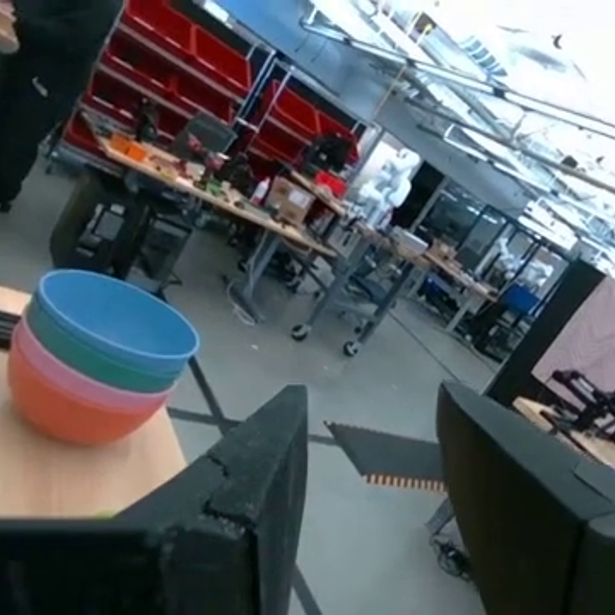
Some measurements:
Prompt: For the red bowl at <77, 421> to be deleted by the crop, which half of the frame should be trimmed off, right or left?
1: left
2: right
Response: 1

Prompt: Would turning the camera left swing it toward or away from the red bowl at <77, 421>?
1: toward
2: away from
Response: 1

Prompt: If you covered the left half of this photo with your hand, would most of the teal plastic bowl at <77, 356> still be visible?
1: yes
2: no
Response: 2

